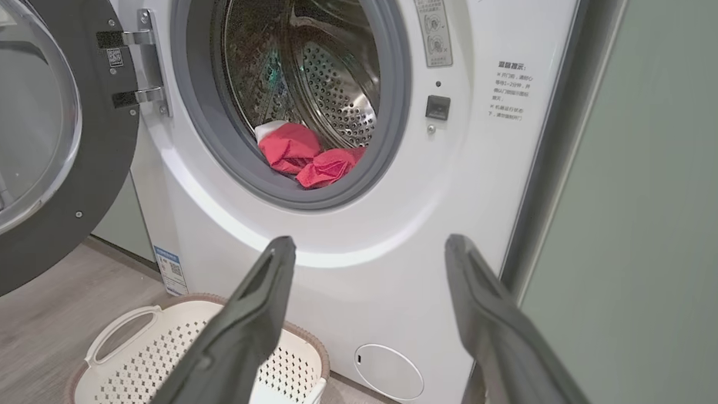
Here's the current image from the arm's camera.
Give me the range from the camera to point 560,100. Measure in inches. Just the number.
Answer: 13.6
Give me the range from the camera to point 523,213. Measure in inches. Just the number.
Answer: 15.8
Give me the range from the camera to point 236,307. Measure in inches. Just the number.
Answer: 3.3
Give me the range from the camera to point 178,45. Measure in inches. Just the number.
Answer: 20.4
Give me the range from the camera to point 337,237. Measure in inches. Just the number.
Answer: 20.8
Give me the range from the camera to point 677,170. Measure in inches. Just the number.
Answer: 12.4
